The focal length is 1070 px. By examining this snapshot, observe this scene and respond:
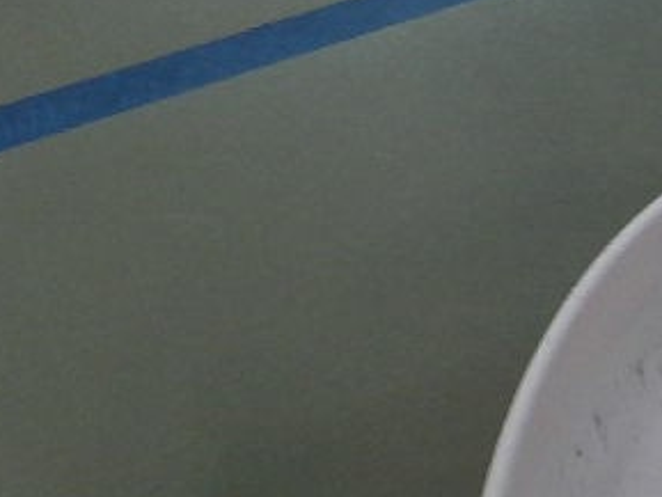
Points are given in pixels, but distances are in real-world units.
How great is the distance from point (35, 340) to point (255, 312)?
0.135 ft

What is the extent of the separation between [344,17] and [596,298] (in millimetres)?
96

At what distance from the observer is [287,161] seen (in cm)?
22.3

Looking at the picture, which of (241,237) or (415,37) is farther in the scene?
(415,37)

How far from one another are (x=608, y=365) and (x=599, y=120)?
7.0cm

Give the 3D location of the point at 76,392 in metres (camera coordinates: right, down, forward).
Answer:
(-0.047, 0.026, 0.201)

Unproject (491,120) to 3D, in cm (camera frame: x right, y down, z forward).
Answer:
(3.6, -2.8, 23.4)

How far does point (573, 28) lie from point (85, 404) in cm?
13.7

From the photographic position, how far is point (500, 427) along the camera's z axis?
0.689 feet

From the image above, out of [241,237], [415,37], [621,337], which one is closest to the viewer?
[621,337]

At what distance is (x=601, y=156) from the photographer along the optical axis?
9.22 inches

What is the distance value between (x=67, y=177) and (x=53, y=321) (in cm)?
3.0

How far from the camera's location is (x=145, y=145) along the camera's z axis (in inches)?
8.67

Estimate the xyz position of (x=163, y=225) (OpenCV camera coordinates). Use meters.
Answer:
(-0.033, -0.005, 0.215)

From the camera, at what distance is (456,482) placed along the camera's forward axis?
20.5cm

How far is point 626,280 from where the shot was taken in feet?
0.598

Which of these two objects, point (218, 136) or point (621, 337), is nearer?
point (621, 337)

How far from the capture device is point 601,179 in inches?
9.14

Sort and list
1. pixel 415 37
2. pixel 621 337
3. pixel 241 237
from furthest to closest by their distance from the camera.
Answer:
pixel 415 37 → pixel 241 237 → pixel 621 337

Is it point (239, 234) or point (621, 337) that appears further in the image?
point (239, 234)

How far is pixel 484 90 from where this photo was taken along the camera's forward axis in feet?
0.775

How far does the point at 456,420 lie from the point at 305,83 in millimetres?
79

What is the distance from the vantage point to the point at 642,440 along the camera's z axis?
197mm
